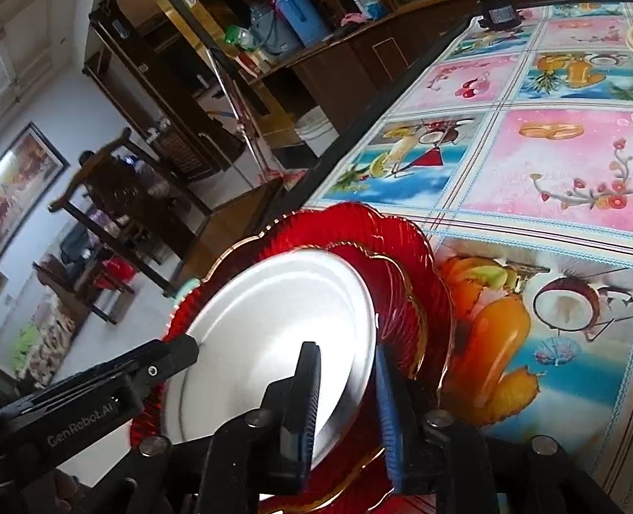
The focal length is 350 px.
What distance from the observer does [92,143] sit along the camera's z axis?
3771 millimetres

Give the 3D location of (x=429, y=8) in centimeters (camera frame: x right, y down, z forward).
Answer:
(40.6, -95.5, 102.2)

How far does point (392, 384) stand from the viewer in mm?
92

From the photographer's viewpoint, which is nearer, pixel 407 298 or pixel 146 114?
pixel 407 298

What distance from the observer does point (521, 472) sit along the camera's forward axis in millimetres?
56

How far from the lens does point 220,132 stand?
11.305ft

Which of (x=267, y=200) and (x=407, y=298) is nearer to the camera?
(x=407, y=298)

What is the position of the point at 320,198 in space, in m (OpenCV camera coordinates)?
(0.004, -0.054, 0.319)

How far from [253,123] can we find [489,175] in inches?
81.85

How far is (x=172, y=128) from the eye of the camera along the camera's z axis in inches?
136.44

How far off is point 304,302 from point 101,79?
509.2 cm

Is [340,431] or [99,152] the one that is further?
[99,152]

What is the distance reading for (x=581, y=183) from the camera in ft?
0.520

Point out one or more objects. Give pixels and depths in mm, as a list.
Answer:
- white plate (269, 330): 184 mm
- flowered tablecloth (575, 173): 165 mm

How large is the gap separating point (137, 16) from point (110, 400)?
4.447 meters

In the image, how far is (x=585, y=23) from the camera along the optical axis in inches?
10.94

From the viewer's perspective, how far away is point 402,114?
0.348 metres

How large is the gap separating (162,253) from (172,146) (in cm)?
153.5
